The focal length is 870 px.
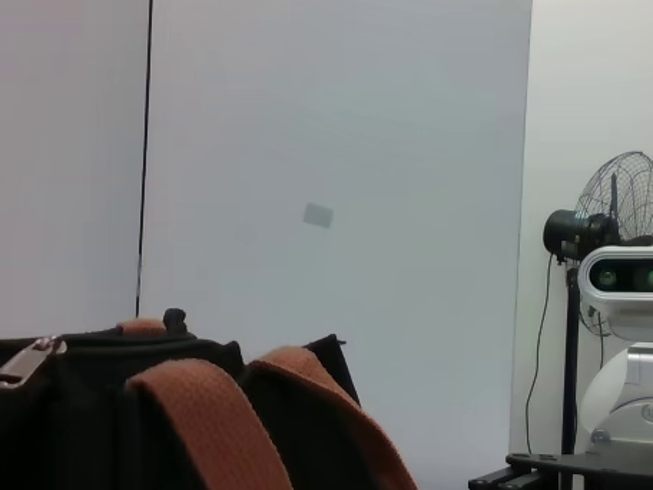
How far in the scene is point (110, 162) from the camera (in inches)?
35.30

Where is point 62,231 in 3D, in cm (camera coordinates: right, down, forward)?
(-24.8, -1.3, 83.1)

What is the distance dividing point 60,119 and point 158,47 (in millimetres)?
174

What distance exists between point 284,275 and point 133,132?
22.2 cm

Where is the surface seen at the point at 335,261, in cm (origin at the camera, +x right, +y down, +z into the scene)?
(1.0, 1.7, 89.2)

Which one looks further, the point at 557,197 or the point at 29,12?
the point at 557,197

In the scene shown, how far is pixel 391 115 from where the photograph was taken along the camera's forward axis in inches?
34.40

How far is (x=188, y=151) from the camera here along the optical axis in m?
0.939

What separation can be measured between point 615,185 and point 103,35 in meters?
2.043

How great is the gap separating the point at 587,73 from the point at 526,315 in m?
0.756

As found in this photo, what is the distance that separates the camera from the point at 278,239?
2.988 feet

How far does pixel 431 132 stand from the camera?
86.2cm

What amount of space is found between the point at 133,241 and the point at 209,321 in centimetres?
12.0

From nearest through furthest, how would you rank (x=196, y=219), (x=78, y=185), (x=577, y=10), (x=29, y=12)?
(x=29, y=12)
(x=78, y=185)
(x=196, y=219)
(x=577, y=10)

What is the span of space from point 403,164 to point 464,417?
259 mm

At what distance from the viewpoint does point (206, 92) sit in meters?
0.932

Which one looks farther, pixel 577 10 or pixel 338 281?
pixel 577 10

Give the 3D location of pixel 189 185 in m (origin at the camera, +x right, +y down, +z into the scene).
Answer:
(-0.146, -0.064, 0.940)

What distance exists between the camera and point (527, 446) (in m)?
2.676

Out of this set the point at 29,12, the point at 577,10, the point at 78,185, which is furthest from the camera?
the point at 577,10

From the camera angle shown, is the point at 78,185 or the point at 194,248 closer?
the point at 78,185

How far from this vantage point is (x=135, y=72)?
929mm

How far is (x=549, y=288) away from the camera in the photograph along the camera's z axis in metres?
2.650
